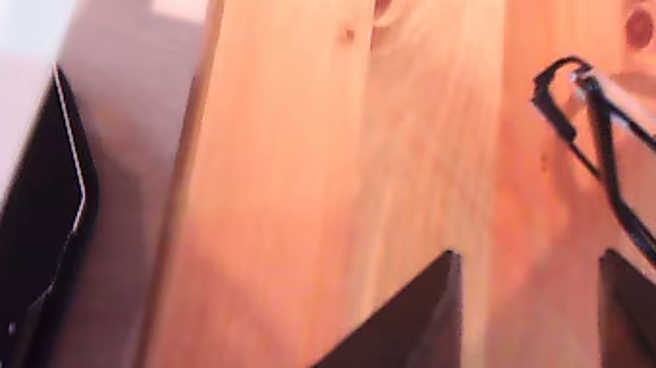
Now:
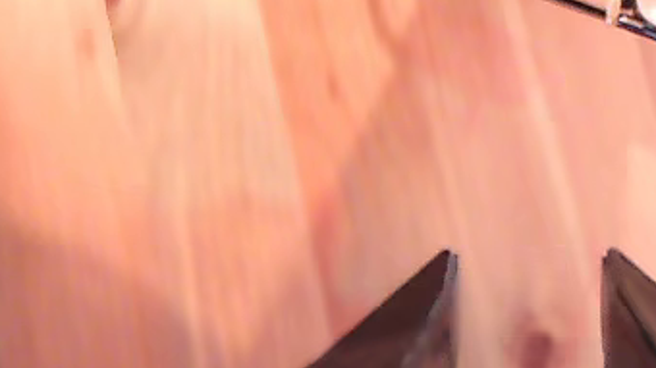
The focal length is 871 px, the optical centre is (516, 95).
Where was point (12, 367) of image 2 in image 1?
[175, 333]
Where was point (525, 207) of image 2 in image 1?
out of view
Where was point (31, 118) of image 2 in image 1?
[277, 85]
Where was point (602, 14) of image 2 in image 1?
out of view
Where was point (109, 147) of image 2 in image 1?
[335, 140]
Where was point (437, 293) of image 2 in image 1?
on the gripper
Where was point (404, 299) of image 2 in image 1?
on the gripper
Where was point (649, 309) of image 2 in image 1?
on the gripper
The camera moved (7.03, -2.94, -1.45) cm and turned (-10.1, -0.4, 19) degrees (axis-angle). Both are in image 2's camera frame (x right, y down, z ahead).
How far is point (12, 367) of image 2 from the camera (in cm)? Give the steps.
Match in image 1: (175, 333)
Lens distortion: small
Without the rotation = (175, 333) rotated by (10.1, 0.4, -19) degrees = (263, 268)
Disparity in x = 263 - 12 = 251 px
Pixels from centre = 263 - 516 = -253 px
Depth = (focal length * move right - pixels from centre * move ahead) / disparity = (871 * 7.03 - (-253) * (-1.45)) / 251 = (6123.13 - 366.85) / 251 = 5756.28 / 251 = 22.9 cm
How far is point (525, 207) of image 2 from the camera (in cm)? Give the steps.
Match in image 1: out of view, so can't triangulate
Estimated depth ~ 30.6 cm
